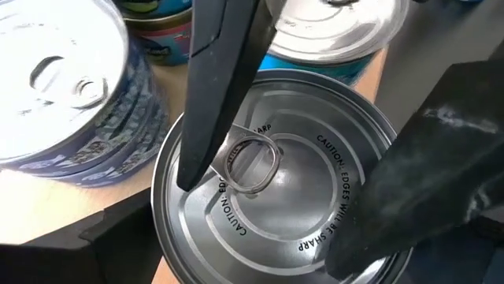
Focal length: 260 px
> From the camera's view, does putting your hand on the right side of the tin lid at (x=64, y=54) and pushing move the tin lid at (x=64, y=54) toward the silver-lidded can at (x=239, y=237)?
no
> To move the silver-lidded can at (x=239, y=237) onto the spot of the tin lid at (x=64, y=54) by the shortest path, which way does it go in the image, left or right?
left
